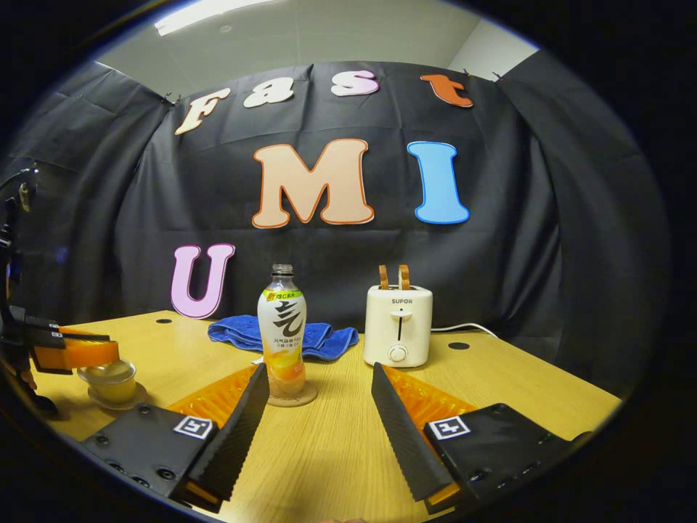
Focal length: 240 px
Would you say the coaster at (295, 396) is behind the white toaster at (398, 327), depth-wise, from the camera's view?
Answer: No.
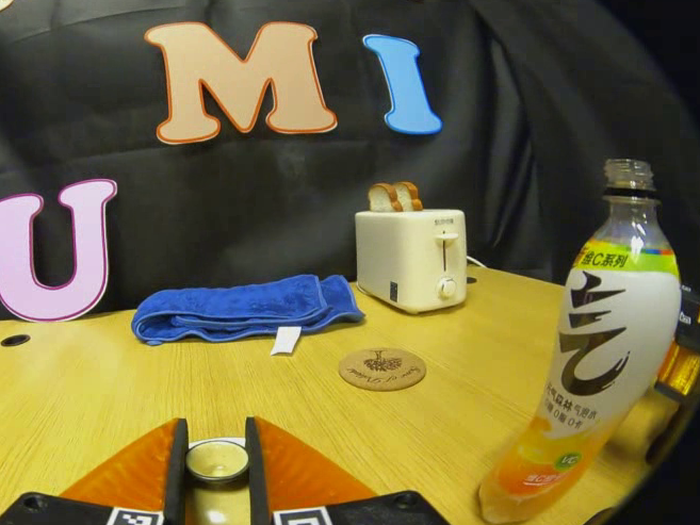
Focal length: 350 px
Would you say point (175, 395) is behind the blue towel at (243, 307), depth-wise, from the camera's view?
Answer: No.
